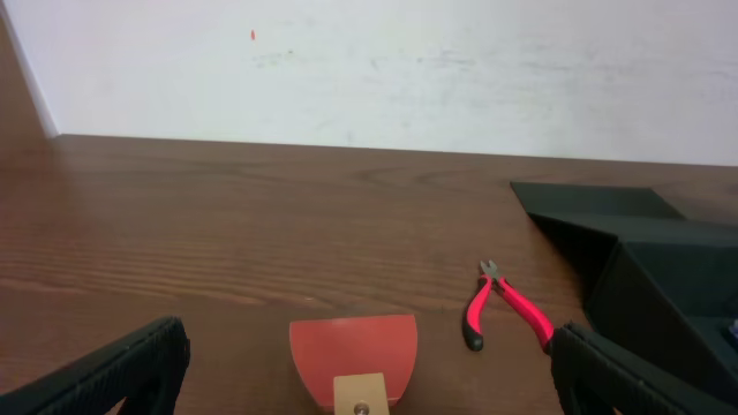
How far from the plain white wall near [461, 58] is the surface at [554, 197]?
Approximately 23 cm
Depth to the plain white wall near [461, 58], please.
Approximately 53 cm
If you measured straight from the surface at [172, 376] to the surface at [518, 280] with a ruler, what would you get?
Approximately 33 cm
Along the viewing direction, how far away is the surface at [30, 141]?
Approximately 60 cm
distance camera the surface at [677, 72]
Approximately 52 cm
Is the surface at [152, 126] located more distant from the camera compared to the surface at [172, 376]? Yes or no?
Yes
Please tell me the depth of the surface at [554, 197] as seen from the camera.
Approximately 49 cm
